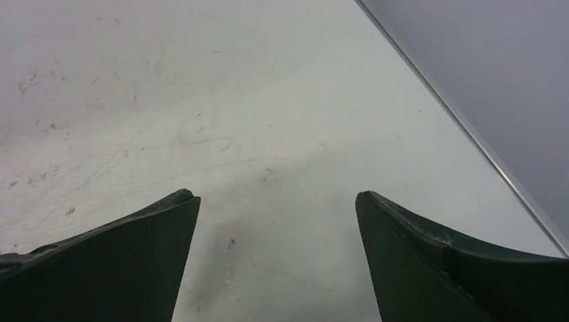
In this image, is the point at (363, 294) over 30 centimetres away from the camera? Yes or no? No
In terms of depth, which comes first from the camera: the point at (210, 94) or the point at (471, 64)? The point at (210, 94)
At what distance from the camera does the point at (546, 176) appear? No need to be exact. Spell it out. Twenty-five centimetres
